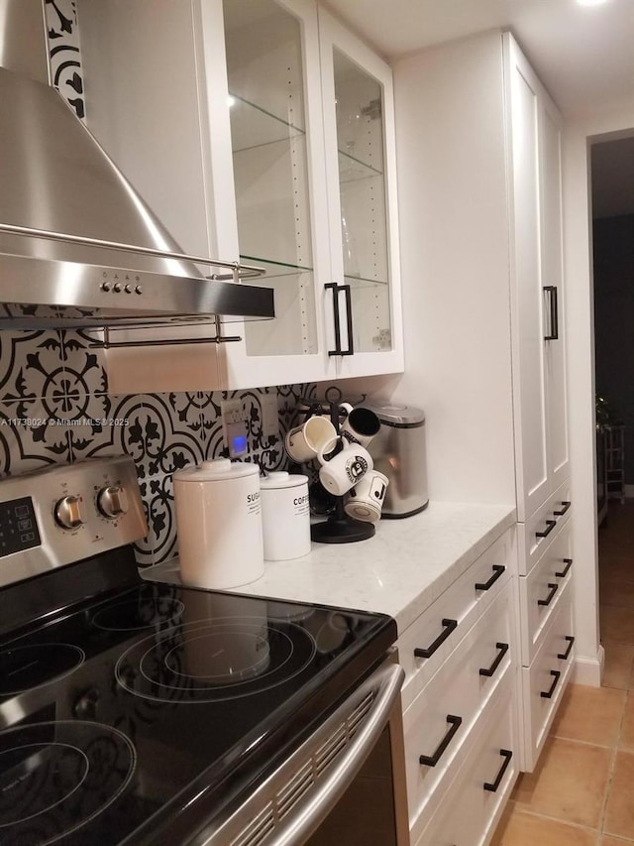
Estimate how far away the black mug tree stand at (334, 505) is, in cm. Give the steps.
Opposite edges: (330, 404), (370, 538)
Actual size ≈ 33.7 cm
Apparent size = sqrt((370 - 330)^2 + (538 - 404)^2) = 140 px
Focal length ≈ 660 px
Depth = focal length * actual size / apparent size = 660 * 33.7 / 140 = 158.9 cm
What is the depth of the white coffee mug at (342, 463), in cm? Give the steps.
Opposite edges: (322, 486), (364, 447)
Actual size ≈ 13.5 cm
Apparent size = sqrt((364 - 322)^2 + (486 - 447)^2) = 57 px
Depth = focal length * actual size / apparent size = 660 * 13.5 / 57 = 156.3 cm
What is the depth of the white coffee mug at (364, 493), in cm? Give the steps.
Opposite edges: (373, 469), (360, 521)
Actual size ≈ 12.9 cm
Apparent size = sqrt((373 - 360)^2 + (521 - 469)^2) = 54 px
Depth = focal length * actual size / apparent size = 660 * 12.9 / 54 = 157.7 cm
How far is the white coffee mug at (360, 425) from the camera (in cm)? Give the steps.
Opposite edges: (362, 406), (362, 446)
Actual size ≈ 10.1 cm
Apparent size = 446 - 406 = 40 px
Depth = focal length * actual size / apparent size = 660 * 10.1 / 40 = 166.7 cm
